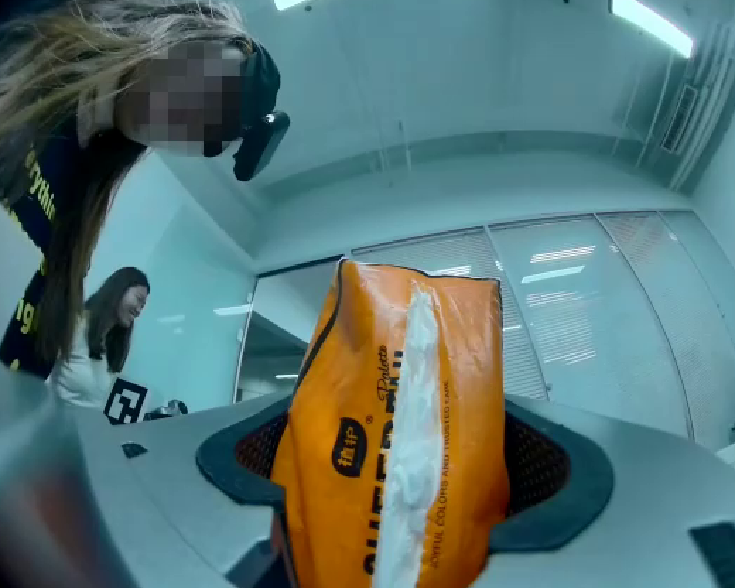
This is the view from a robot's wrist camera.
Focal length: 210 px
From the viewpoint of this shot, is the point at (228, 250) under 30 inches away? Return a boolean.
false

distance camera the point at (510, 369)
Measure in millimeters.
I'd say 961 millimeters.

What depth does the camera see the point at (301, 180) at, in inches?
86.8 inches, roughly.

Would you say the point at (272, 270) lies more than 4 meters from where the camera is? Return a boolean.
false

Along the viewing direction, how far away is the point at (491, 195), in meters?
Approximately 1.541 meters.

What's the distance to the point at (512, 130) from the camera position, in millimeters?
The camera is 1485 millimeters from the point at (512, 130).

